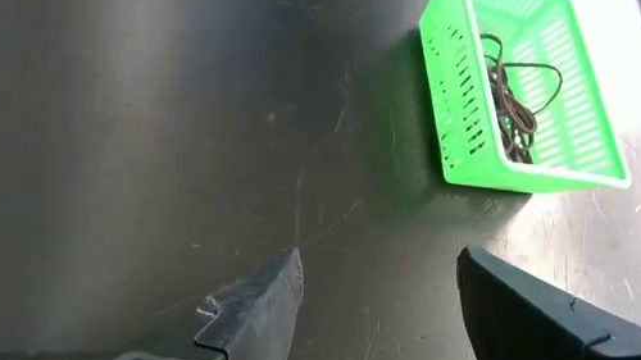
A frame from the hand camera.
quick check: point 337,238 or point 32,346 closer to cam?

That's point 32,346.

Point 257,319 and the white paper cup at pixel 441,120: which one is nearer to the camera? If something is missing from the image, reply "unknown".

unknown

